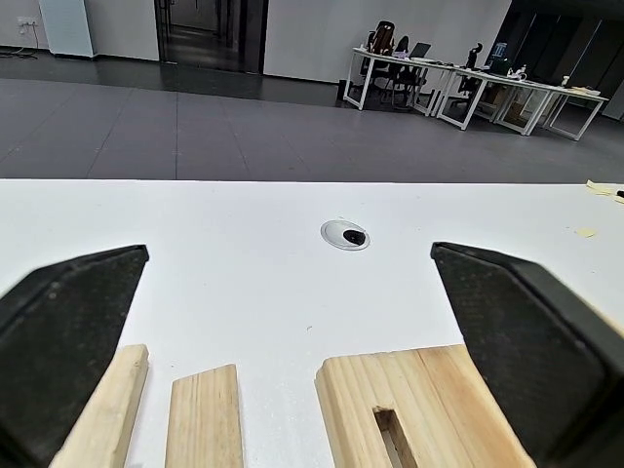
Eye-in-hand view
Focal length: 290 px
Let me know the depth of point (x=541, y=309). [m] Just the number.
0.056
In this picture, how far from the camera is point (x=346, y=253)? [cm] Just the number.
33.6
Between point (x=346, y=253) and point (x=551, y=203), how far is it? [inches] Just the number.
20.1
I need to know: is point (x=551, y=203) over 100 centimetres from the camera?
no
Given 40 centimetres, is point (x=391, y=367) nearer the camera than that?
yes
